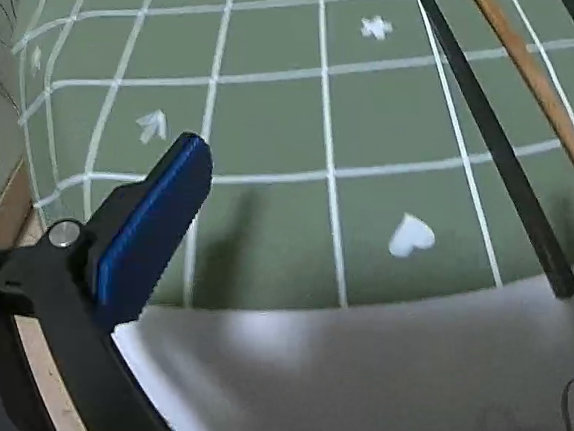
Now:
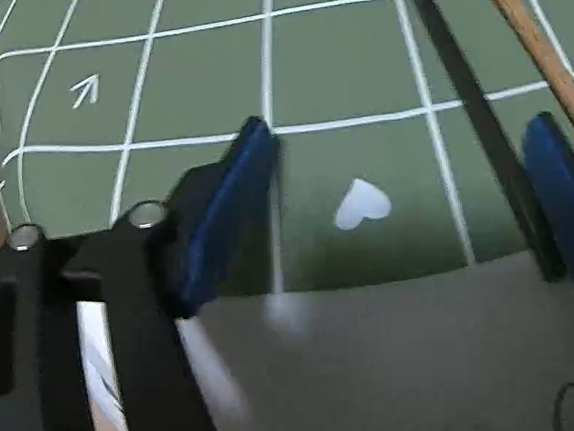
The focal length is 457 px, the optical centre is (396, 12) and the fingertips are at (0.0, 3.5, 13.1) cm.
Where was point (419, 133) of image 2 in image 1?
[458, 178]
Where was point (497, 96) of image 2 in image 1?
[520, 151]
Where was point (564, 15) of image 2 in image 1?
out of view
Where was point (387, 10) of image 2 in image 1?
[430, 74]
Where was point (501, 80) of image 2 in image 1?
[524, 137]
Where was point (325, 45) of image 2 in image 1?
[376, 102]
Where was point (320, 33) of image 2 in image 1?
[371, 91]
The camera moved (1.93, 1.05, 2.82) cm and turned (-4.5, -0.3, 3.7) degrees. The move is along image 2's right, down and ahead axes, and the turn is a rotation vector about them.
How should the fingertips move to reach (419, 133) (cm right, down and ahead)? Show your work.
In image 1: (458, 178)
Lens distortion: small
With the camera's turn undone = (458, 178) rotated by (4.5, 0.3, -3.7) degrees = (468, 134)
Parallax in x = 468 − 419 = 49 px
Pixels from centre = 468 − 396 = 72 px
Depth = (focal length × move right − pixels from centre × move ahead) ÷ parallax = (457 × 1.93 − 72 × 2.82) ÷ 49 = (882.01 − 203.04) ÷ 49 = 678.97 ÷ 49 = 13.9 cm
Right of the camera = (x − centre x) × depth ÷ focal length = (419 − 396) × 13.9 ÷ 457 = 0.7 cm
Down from the camera = (y − centre y) × depth ÷ focal length = (133 − 12) × 13.9 ÷ 457 = 3.7 cm
From the fingertips = (right, down, depth) − fingertips = (0.7, 3.7, 13.9) − (0.0, 3.5, 13.1) = (0.7, 0.2, 0.8) cm
Would the fingertips close on that exact spot? maybe
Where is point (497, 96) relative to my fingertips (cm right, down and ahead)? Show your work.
In image 1: (520, 151)
Lens distortion: too large to triangulate
Depth ≈ 13.7 cm
Right of the camera = (x − centre x) × depth ÷ focal length = (497 − 396) × 13.7 ÷ 457 = 3.0 cm
Down from the camera = (y − centre y) × depth ÷ focal length = (96 − 12) × 13.7 ÷ 457 = 2.5 cm
From the fingertips = (right, down, depth) − fingertips = (3.0, 2.5, 13.7) − (0.0, 3.5, 13.1) = (3.0, -1.0, 0.6) cm
Would the fingertips close on that exact spot? maybe
